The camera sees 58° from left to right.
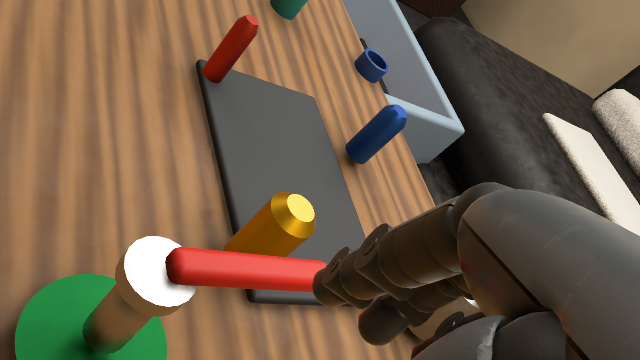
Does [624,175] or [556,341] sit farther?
[624,175]

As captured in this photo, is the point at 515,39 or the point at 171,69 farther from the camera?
the point at 515,39

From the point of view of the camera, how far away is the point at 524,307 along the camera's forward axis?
9.1 centimetres

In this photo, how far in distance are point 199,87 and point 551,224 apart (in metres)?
0.444

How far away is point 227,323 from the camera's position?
378 millimetres

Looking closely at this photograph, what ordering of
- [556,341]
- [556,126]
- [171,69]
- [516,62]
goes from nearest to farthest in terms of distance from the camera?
[556,341] → [171,69] → [556,126] → [516,62]

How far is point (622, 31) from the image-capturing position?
11.517 feet

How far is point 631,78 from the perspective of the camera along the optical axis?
9.777ft

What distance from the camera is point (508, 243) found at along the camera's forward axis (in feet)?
0.338

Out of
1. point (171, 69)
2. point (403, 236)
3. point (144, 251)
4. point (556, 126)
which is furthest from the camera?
point (556, 126)

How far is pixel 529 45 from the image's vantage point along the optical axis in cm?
398.5

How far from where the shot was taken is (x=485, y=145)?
6.237 feet

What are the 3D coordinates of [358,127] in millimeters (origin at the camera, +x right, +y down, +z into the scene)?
(43, -59, 647)

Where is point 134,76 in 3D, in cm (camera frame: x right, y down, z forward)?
(-15.0, -8.4, 46.4)

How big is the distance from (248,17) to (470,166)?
1.565m

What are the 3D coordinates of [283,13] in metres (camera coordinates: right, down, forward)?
(-0.044, -0.200, 0.689)

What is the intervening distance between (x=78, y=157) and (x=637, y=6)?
3.862 metres

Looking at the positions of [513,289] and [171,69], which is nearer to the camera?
[513,289]

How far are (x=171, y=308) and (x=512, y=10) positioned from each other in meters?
4.341

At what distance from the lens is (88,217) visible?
1.181 feet

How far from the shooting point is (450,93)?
2.043 metres

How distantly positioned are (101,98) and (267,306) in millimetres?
197

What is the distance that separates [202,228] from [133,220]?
0.052 metres
